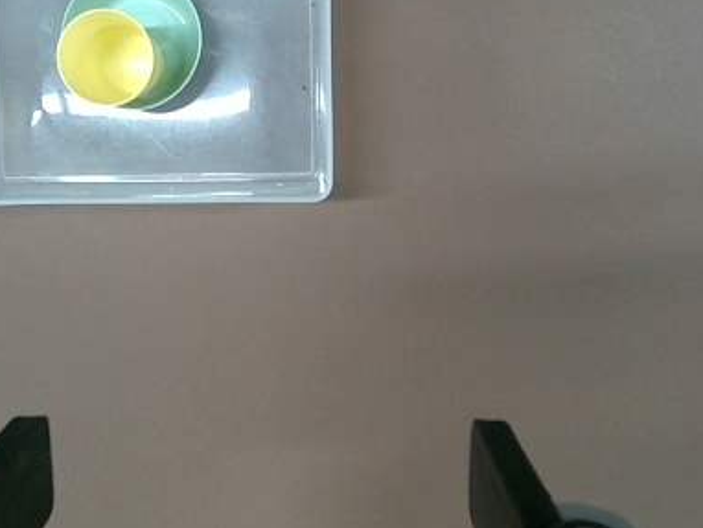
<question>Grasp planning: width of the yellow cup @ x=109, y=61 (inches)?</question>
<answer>3.1</answer>
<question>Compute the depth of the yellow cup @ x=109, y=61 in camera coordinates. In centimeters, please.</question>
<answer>57.6</answer>
